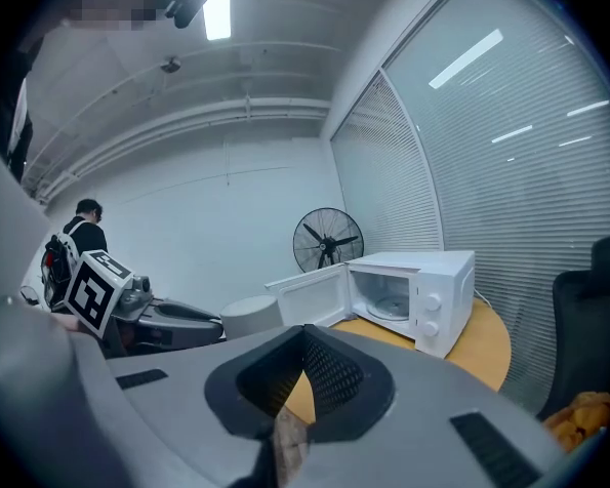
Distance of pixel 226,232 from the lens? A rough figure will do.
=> ~1.70 m
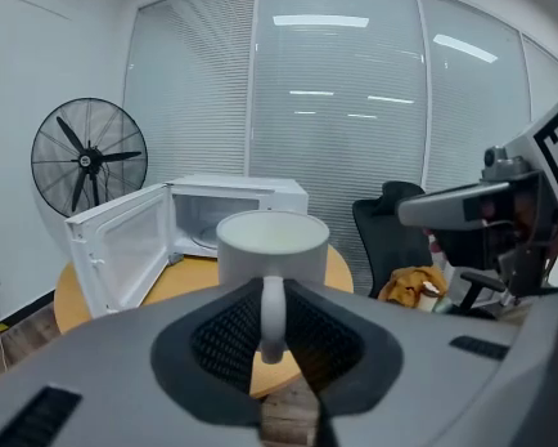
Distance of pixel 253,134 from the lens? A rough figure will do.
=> ~1.06 m
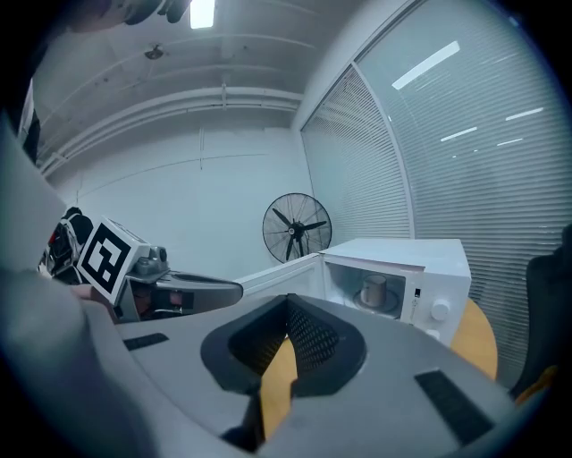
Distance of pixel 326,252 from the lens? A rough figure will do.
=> ~0.47 m
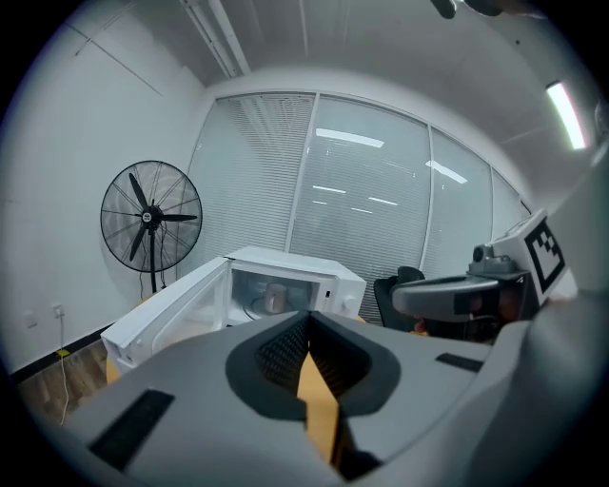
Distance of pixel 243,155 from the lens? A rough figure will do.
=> ~1.02 m
